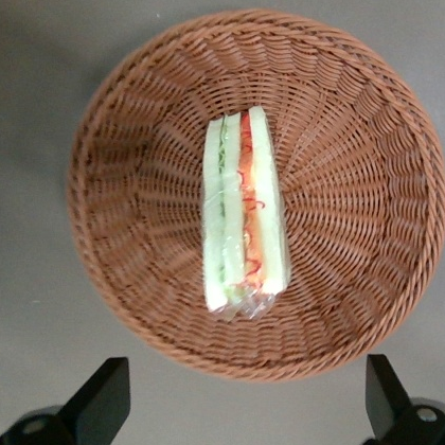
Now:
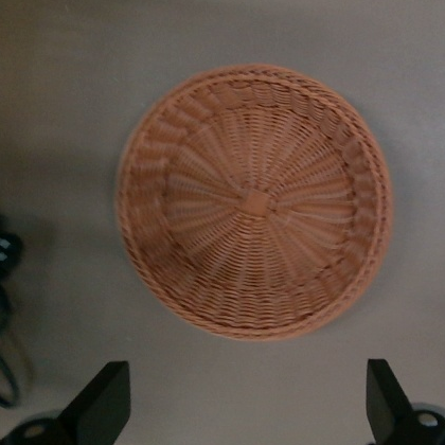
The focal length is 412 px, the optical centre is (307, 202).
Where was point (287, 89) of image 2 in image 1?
[365, 81]
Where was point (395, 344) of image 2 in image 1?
[355, 413]
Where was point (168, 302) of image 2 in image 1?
[105, 289]
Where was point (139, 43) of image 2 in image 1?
out of view
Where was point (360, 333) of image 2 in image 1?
[322, 388]
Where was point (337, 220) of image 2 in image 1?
[350, 259]
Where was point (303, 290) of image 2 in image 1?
[275, 325]
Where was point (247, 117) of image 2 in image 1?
[293, 91]
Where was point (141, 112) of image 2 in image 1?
[153, 26]
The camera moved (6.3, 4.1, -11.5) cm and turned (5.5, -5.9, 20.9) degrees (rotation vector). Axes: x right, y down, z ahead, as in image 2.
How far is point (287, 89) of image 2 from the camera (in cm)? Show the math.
Same point in image 1: (365, 81)
Lens distortion: small
Without the rotation = (365, 81) rotated by (-5.5, 5.9, -20.9) degrees = (366, 101)
Shift in x = 366 - 287 = 79 px
Pixels from centre = 366 - 307 = 59 px
Depth = (focal length · move right - pixels from centre · move ahead) / shift = (412 · 6.3 - 59 · (-11.5)) / 79 = (2595.6 - (-678.5)) / 79 = 3274.1 / 79 = 41.4 cm
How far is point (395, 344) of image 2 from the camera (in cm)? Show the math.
Same point in image 1: (355, 413)
Lens distortion: small
Without the rotation = (355, 413) rotated by (-5.5, 5.9, -20.9) degrees = (488, 429)
Shift in x = 488 - 395 = 93 px
Pixels from centre = 488 - 307 = 181 px
Depth = (focal length · move right - pixels from centre · move ahead) / shift = (412 · 6.3 - 181 · (-11.5)) / 93 = (2595.6 - (-2081.5)) / 93 = 4677.1 / 93 = 50.3 cm
